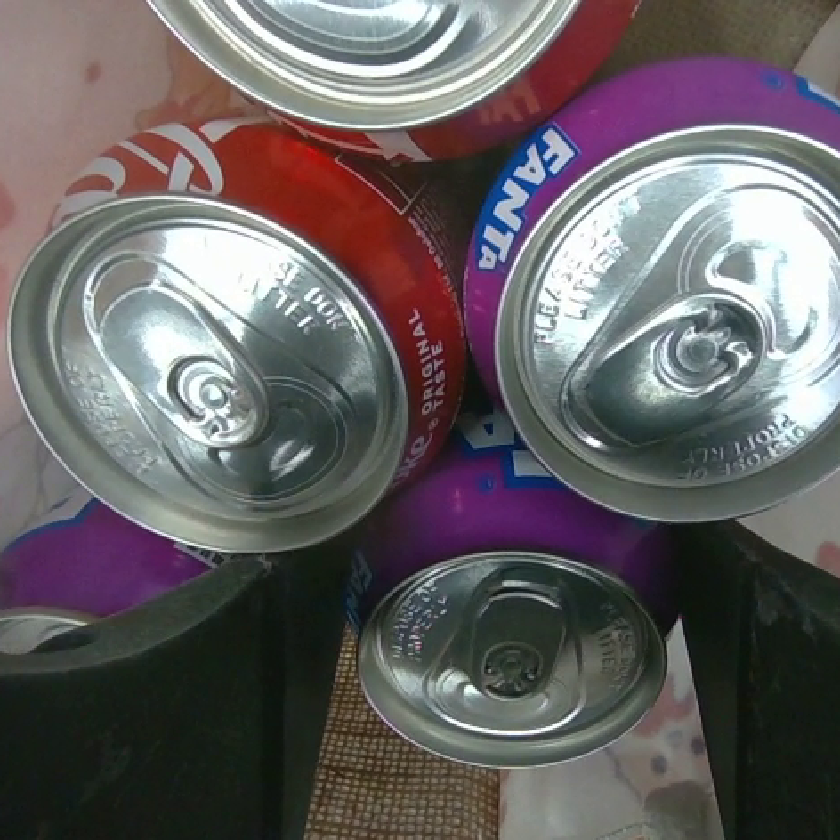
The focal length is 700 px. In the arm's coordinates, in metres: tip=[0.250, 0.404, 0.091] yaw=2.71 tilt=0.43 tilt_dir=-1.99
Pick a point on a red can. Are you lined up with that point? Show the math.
Red can: at (244, 404)
Spot straight below the gripper: (513, 510)
Gap right in the picture: about -0.035 m
Gap up in the picture: about 0.042 m
Picture right, in the arm's axes = (cos(yaw), sin(yaw)) = (cos(2.71), sin(2.71)) = (-0.908, 0.418)
Picture up, in the arm's axes = (-sin(yaw), cos(yaw)) = (-0.418, -0.908)
Move = gap right * picture right + gap up * picture up = -0.035 * (-0.908, 0.418) + 0.042 * (-0.418, -0.908) = (0.014, -0.053) m
Target = tip + move = (0.250, 0.404) + (0.014, -0.053) = (0.264, 0.351) m
Length of the move = sqrt(0.014^2 + (-0.053)^2) = 0.055 m
Lined up (within 0.02 m)? 0.055 >= 0.02, so no
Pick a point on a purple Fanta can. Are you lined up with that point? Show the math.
Purple Fanta can: at (694, 283)
Spot straight below the gripper: (513, 510)
Gap right in the picture: about 0.025 m
Gap up in the picture: about 0.059 m
Picture right, in the arm's axes = (cos(yaw), sin(yaw)) = (cos(2.71), sin(2.71)) = (-0.908, 0.418)
Picture up, in the arm's axes = (-sin(yaw), cos(yaw)) = (-0.418, -0.908)
Move = gap right * picture right + gap up * picture up = 0.025 * (-0.908, 0.418) + 0.059 * (-0.418, -0.908) = (-0.047, -0.043) m
Target = tip + move = (0.250, 0.404) + (-0.047, -0.043) = (0.203, 0.361) m
Length of the move = sqrt((-0.047)^2 + (-0.043)^2) = 0.064 m
Lined up (within 0.02 m)? 0.064 >= 0.02, so no
